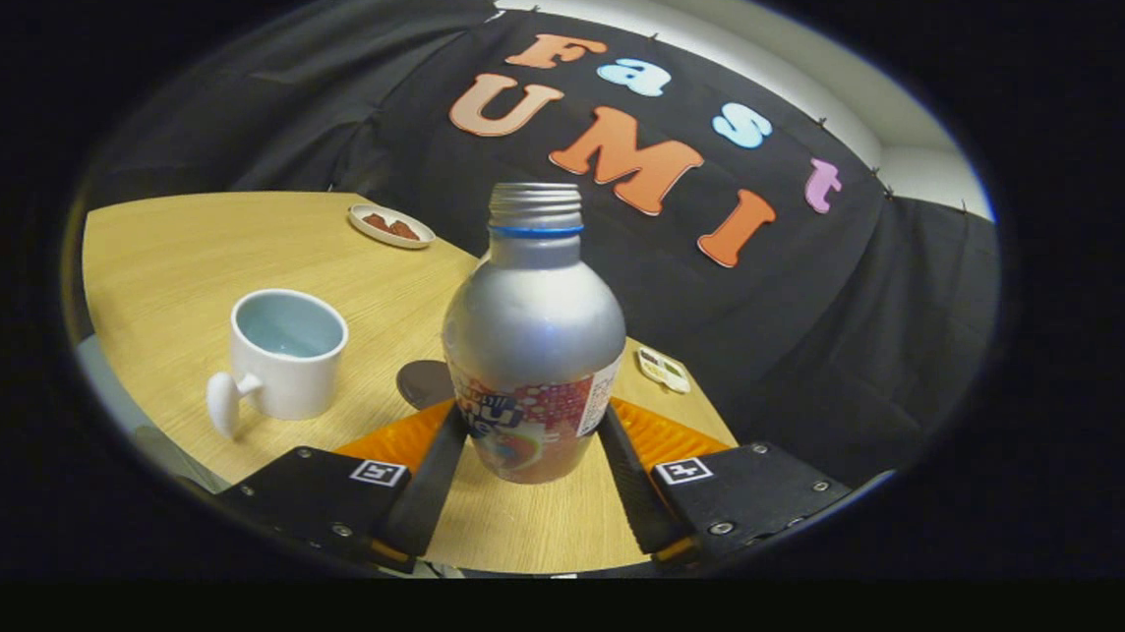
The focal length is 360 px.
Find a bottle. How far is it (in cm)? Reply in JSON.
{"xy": [534, 333], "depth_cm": 9.4}
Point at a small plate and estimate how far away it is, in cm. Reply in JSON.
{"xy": [372, 210], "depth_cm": 55.7}
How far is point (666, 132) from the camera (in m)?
0.678
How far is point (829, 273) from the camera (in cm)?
71.2
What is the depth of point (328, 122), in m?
0.599
